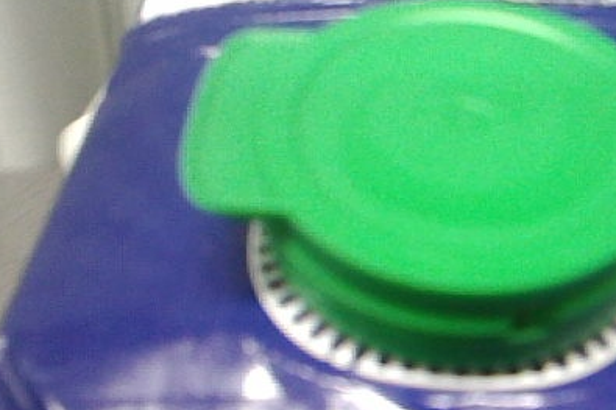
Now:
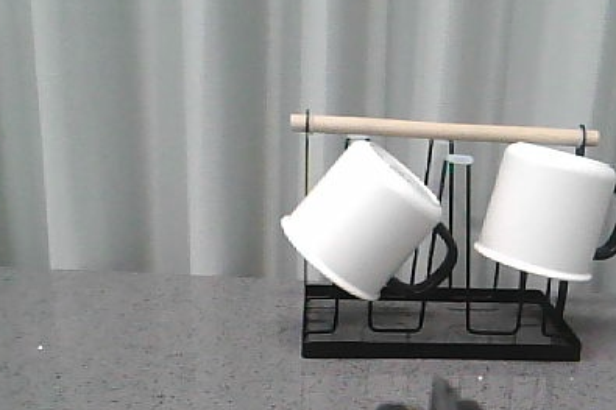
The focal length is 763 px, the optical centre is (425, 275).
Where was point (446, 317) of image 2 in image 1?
hidden
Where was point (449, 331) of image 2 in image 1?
hidden
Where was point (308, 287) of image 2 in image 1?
hidden
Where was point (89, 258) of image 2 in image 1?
out of view
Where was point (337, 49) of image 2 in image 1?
out of view
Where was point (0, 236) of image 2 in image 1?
out of view
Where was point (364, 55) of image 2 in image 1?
out of view
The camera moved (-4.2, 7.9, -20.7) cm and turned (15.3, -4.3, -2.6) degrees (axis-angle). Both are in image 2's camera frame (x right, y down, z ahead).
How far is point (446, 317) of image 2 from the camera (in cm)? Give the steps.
In image 1: hidden, so can't triangulate
Depth ≈ 69.0 cm
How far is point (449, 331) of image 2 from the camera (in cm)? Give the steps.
In image 1: hidden, so can't triangulate
Depth ≈ 66.0 cm
